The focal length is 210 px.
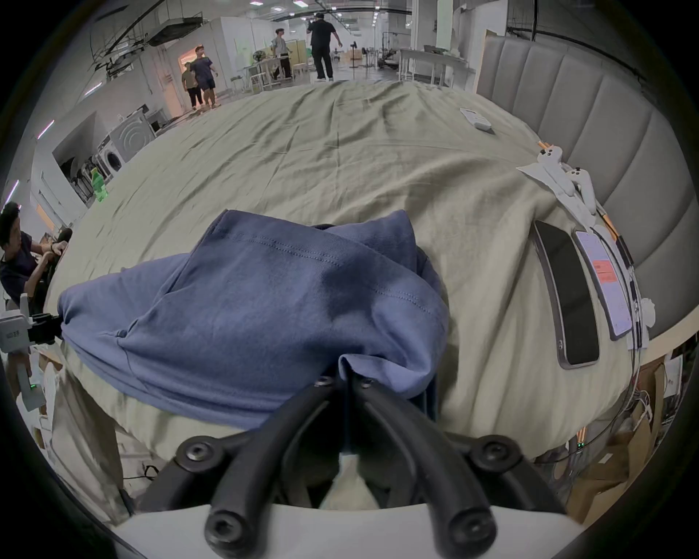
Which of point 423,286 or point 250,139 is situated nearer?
point 423,286

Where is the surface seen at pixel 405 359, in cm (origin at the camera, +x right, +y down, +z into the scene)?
(2.8, 4.0, 9.7)

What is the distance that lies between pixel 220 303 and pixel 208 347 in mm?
26

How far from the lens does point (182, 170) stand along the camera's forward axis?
0.254 metres

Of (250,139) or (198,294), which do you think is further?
(250,139)

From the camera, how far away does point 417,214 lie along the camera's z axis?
0.169 meters

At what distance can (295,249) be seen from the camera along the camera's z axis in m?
0.109

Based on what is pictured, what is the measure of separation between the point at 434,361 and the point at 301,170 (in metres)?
0.229

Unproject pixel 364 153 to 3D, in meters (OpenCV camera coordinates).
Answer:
(0.019, -0.158, 0.227)

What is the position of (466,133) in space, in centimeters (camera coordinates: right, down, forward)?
(21.3, -26.8, 27.6)

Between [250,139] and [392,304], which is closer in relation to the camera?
[392,304]

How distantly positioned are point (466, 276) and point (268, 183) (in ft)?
0.711

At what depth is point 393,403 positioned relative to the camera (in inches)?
2.67

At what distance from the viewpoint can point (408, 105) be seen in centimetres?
34.5

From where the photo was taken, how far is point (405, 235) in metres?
0.133

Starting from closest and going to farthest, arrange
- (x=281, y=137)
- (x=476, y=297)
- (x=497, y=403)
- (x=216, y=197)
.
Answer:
(x=497, y=403) < (x=476, y=297) < (x=216, y=197) < (x=281, y=137)

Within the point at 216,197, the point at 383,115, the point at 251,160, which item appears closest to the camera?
the point at 216,197

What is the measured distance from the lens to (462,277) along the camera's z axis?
0.137 metres

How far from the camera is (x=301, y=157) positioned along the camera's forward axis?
0.229 meters

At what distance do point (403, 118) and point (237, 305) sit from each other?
0.394 meters

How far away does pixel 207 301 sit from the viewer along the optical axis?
0.105 meters

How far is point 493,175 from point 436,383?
0.263 metres

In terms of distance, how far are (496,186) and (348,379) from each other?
0.264 metres
